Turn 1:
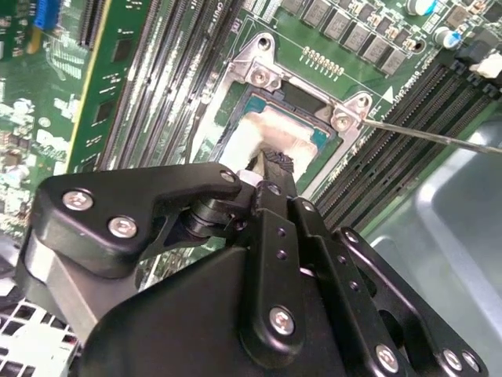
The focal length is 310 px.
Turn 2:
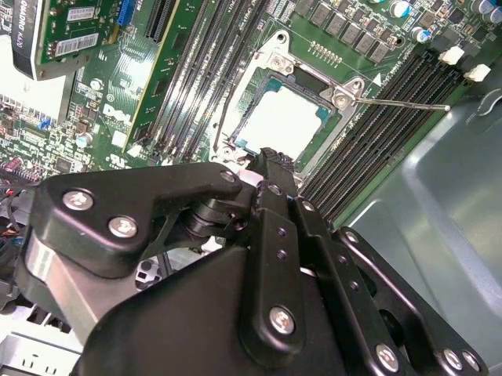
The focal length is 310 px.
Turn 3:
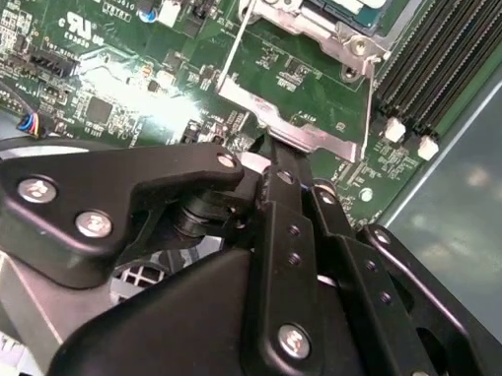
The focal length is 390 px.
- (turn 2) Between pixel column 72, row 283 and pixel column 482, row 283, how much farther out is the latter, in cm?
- Around 7.9cm
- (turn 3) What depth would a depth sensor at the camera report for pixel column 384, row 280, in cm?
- Around 9.3cm
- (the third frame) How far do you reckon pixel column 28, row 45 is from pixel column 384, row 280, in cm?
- Around 18.0cm
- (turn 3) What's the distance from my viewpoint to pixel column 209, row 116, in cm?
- Around 19.5cm
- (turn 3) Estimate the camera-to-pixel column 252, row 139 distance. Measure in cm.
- Around 20.2cm
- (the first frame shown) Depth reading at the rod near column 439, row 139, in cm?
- Around 11.1cm
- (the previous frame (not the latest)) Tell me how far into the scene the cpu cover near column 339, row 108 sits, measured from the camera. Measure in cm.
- Around 20.1cm
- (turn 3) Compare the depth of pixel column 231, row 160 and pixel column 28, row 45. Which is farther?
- Pixel column 28, row 45
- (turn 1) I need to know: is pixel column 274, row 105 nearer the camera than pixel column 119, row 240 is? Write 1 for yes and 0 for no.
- 0
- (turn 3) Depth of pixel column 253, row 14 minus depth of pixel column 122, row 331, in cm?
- Around 11.2cm
